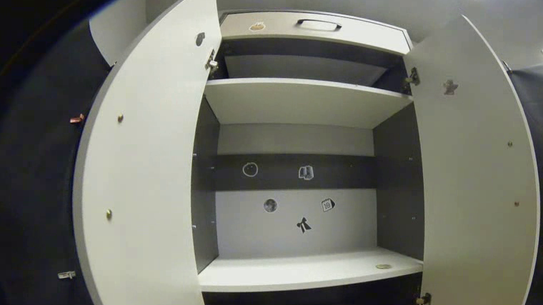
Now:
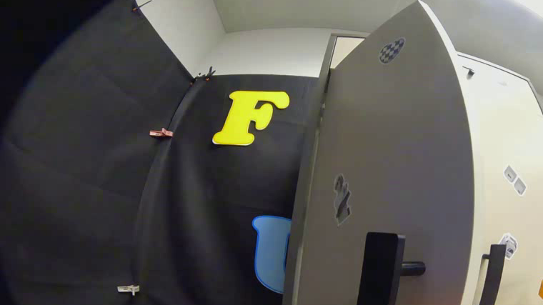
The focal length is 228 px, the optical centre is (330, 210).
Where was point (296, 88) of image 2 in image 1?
hidden
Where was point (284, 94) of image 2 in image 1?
hidden
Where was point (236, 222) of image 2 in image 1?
hidden
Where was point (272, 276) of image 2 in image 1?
hidden
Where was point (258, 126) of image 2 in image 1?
hidden
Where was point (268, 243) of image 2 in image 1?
hidden
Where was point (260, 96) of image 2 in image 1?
hidden
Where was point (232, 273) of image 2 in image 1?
hidden
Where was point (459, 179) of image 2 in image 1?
moved
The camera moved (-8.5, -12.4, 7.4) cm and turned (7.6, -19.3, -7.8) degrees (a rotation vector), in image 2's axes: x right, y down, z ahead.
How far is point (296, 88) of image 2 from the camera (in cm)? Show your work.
In image 1: hidden, so can't triangulate
Estimated depth ~ 85.6 cm
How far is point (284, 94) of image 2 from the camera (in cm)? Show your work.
In image 1: hidden, so can't triangulate
Estimated depth ~ 84.8 cm
